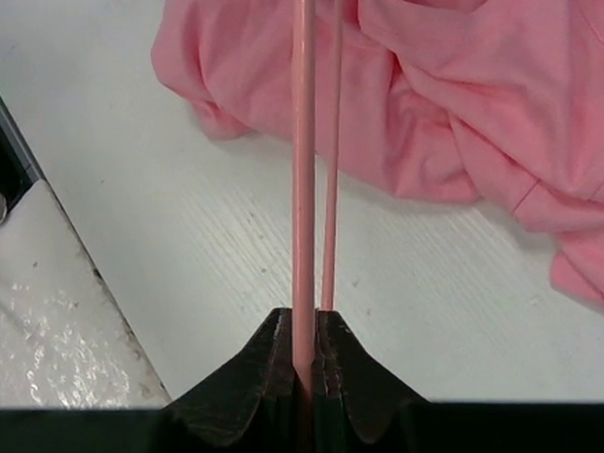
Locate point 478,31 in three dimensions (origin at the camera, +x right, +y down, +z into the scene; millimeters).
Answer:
(86, -95, 266)

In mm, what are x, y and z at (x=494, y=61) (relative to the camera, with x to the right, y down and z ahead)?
(90, -78, 258)

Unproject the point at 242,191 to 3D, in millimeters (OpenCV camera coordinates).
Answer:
(-38, -22, 347)

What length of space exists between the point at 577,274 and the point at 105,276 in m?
0.303

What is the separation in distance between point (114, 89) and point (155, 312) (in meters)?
0.169

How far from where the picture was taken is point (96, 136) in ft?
1.340

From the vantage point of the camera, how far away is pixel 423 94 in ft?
0.881

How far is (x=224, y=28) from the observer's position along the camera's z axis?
30.5cm

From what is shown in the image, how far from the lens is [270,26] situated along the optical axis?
298 mm

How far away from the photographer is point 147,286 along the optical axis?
372mm

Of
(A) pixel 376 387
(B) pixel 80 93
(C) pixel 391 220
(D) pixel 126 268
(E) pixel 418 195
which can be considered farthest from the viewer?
(B) pixel 80 93

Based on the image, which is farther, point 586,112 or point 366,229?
point 366,229

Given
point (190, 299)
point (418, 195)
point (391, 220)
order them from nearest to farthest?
point (418, 195)
point (391, 220)
point (190, 299)

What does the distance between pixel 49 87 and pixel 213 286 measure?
0.227 metres

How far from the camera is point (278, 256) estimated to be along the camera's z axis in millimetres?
331

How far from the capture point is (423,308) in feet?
0.949

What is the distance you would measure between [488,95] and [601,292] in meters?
0.104

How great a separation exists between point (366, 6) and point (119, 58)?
21.3 centimetres

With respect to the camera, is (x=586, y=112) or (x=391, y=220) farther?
(x=391, y=220)

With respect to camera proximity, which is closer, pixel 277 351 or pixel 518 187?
pixel 277 351

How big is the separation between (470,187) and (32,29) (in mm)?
384

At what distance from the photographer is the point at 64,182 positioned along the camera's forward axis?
418 mm

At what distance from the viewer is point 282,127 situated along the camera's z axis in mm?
296
